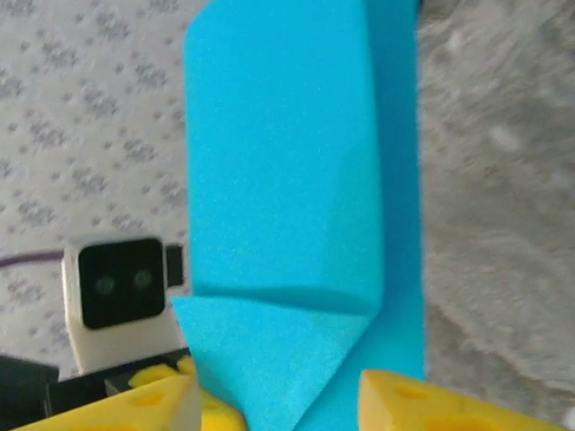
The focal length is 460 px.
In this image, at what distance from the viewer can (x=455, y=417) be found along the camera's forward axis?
0.234 feet

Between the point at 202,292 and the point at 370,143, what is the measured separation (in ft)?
0.277

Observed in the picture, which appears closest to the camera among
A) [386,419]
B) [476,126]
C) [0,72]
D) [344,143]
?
[386,419]

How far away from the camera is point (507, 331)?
29.5cm

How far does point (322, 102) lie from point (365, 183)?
0.027 meters

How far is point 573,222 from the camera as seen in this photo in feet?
0.865

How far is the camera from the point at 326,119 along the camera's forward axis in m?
0.128

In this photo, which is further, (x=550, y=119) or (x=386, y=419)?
(x=550, y=119)

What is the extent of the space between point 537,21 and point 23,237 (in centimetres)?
66.7

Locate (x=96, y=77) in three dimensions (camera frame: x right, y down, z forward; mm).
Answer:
(-283, -205, 674)

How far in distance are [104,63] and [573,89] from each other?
2.018 feet

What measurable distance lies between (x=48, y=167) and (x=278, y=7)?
62.6cm

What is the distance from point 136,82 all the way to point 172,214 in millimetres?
208

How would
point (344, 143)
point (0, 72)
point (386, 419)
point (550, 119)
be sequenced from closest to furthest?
1. point (386, 419)
2. point (344, 143)
3. point (550, 119)
4. point (0, 72)

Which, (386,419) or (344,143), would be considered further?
(344,143)

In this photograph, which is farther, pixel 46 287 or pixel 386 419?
pixel 46 287

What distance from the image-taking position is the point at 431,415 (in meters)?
0.072

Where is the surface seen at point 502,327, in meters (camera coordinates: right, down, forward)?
(0.139, 0.072, 0.299)

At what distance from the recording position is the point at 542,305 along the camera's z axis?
0.274 meters

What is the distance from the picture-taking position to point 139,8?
68.9 cm

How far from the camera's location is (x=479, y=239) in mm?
329

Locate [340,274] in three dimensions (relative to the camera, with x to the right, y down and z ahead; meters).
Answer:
(0.014, 0.016, 0.126)

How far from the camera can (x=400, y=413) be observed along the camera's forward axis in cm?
7.2
